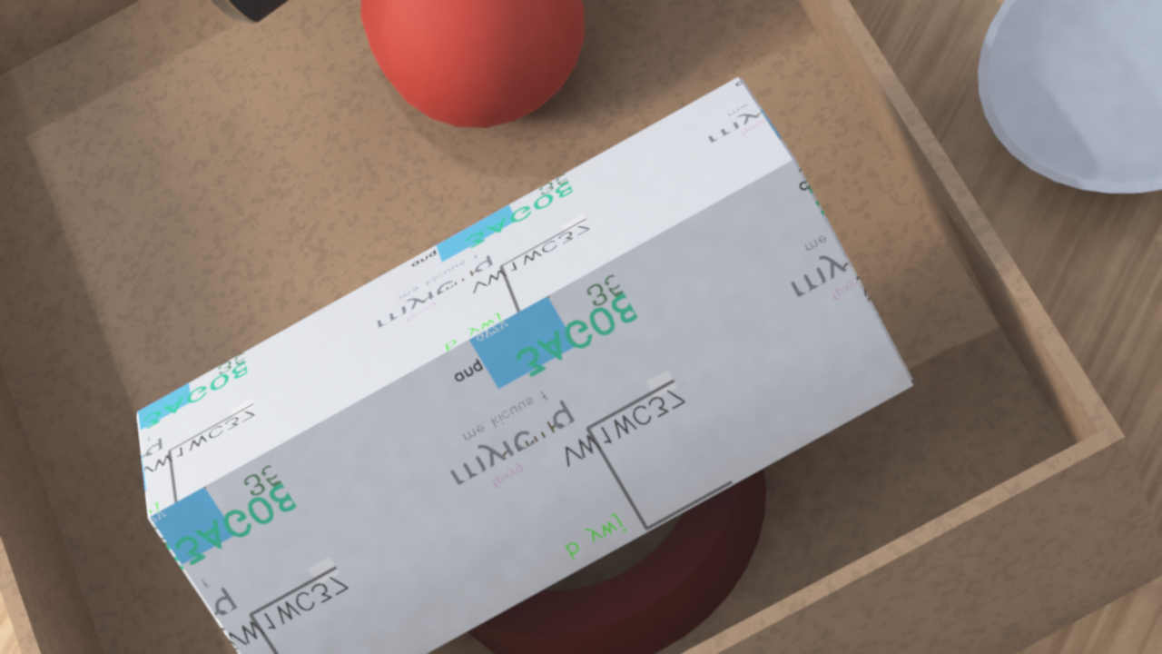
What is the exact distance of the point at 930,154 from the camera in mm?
955

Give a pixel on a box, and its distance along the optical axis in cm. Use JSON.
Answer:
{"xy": [520, 396], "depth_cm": 91.1}

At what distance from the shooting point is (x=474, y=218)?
1087mm

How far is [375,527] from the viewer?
919 mm

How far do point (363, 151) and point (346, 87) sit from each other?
29 millimetres

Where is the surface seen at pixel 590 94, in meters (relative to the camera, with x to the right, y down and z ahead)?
(0.003, -0.076, 1.100)

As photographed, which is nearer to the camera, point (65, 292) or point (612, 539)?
point (612, 539)

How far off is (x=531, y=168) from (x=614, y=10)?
0.215 feet

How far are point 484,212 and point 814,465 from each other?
0.157m

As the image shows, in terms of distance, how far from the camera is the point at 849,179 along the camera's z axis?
1050 millimetres

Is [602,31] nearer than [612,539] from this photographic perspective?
No

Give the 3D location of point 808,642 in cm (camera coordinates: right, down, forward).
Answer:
(6.1, 8.5, 90.1)

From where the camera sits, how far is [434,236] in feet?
3.571

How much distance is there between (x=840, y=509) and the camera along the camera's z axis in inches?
38.81

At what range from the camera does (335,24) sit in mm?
1152

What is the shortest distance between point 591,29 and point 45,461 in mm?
229

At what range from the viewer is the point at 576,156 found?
108.8cm
